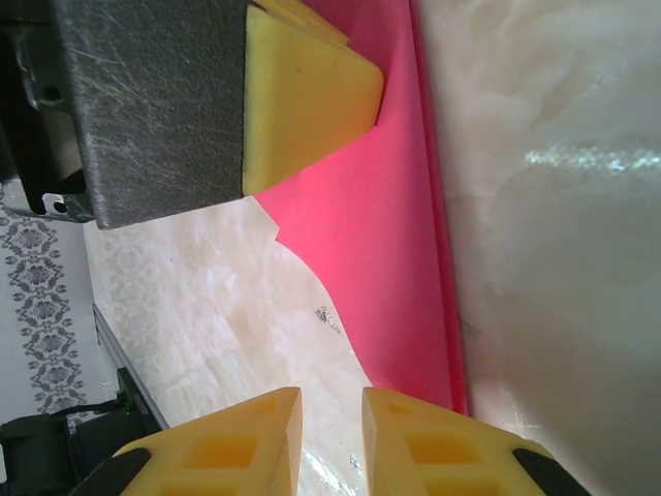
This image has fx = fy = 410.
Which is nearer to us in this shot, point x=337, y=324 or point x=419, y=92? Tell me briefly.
Point x=419, y=92 is nearer.
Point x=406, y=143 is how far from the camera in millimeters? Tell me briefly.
99 mm.
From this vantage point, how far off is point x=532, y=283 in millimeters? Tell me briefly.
I'd estimate 85 mm.
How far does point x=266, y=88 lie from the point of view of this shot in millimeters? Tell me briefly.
66 mm from the camera.
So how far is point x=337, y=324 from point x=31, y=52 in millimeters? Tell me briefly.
Straight line: 108 mm.
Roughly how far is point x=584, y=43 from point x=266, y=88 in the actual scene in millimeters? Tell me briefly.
Roughly 56 mm.
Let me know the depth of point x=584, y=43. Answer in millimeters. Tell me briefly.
It's about 71 mm away.
